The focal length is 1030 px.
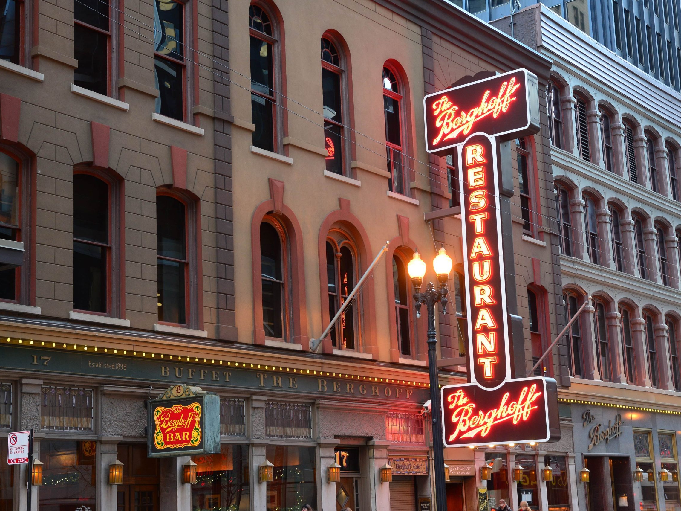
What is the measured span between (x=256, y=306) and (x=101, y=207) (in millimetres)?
4246

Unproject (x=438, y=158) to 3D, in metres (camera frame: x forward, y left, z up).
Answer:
(29.18, -2.78, 2.75)

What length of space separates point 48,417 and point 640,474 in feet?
81.0

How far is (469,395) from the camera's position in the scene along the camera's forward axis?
26122 mm

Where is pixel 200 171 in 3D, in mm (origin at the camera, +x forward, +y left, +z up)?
(21683, 2969, 1772)

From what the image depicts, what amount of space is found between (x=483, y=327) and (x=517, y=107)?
6035mm

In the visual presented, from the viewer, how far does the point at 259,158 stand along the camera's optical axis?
23182mm

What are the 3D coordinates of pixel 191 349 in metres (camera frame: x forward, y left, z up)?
(20.25, 2.95, -1.85)

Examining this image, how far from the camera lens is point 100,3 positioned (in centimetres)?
2064

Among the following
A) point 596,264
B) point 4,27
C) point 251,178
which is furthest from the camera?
point 596,264

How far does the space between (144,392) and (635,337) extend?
24.8 m

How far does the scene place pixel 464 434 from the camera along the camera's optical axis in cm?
2595

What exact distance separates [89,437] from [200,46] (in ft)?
29.1

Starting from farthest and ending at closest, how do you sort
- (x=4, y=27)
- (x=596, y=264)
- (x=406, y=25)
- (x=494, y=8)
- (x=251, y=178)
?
1. (x=494, y=8)
2. (x=596, y=264)
3. (x=406, y=25)
4. (x=251, y=178)
5. (x=4, y=27)

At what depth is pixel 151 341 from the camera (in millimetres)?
19440

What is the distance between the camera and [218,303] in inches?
841

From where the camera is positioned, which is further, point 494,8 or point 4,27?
point 494,8

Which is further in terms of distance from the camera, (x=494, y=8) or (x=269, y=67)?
(x=494, y=8)

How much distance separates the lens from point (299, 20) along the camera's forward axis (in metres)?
25.2

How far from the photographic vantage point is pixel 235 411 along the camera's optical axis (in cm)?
2143

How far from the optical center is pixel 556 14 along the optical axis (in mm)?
37760

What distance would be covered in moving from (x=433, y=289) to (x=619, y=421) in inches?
697

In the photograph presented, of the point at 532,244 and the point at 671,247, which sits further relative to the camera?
the point at 671,247
